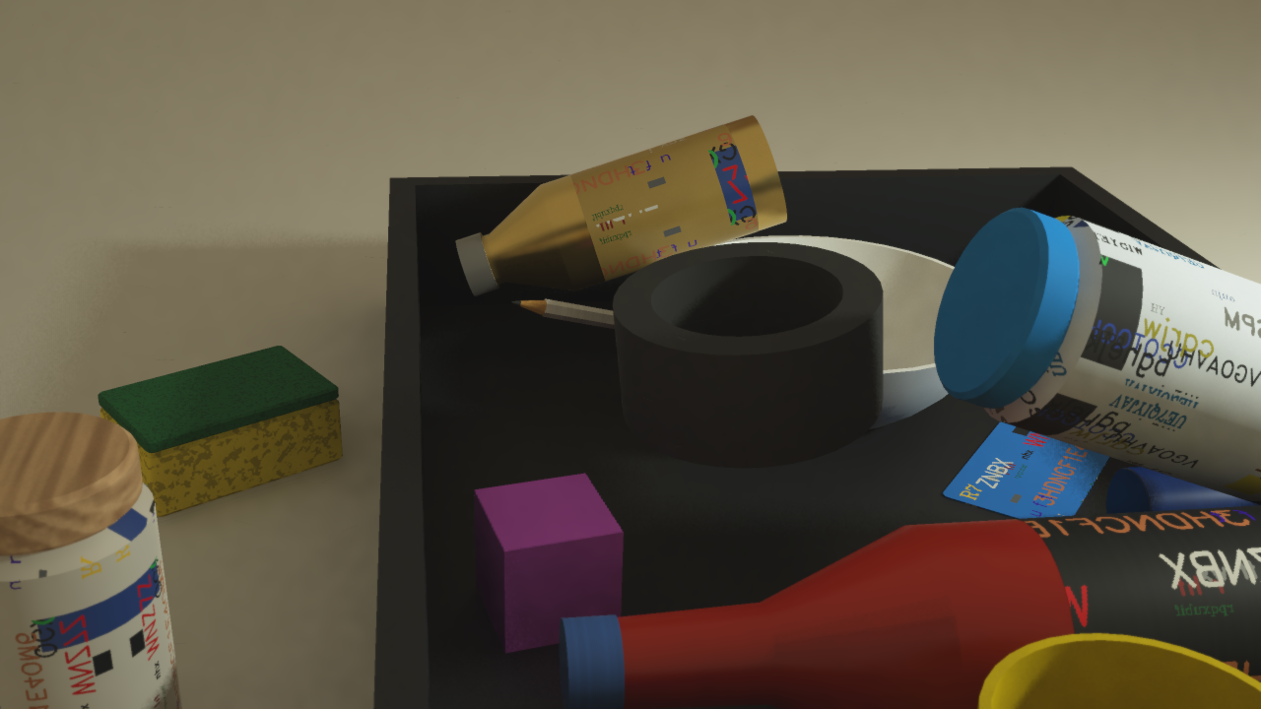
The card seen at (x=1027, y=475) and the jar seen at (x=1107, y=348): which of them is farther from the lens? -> card
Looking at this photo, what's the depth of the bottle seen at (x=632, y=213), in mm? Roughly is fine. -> 676
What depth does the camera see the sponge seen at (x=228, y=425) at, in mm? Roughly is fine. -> 582
